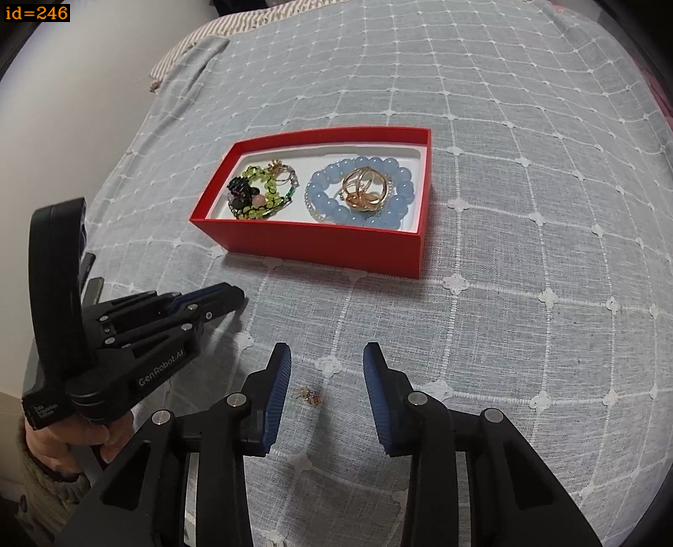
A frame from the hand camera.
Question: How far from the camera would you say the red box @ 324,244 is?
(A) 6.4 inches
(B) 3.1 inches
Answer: A

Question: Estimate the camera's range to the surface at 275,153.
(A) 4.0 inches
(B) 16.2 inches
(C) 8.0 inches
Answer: C

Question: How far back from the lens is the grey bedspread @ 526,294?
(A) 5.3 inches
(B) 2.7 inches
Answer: A

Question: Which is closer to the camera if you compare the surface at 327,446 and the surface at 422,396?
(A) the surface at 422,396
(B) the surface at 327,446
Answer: A

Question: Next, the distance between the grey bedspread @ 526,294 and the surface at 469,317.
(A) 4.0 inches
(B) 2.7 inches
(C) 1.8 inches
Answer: C

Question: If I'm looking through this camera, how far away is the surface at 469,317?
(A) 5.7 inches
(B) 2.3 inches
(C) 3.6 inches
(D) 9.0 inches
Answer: A

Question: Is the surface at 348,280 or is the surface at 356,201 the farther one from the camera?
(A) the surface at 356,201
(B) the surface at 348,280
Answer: B

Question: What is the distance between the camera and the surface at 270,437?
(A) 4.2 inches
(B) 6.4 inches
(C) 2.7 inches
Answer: C

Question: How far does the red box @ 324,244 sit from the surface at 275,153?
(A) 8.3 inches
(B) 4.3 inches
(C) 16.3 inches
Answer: B

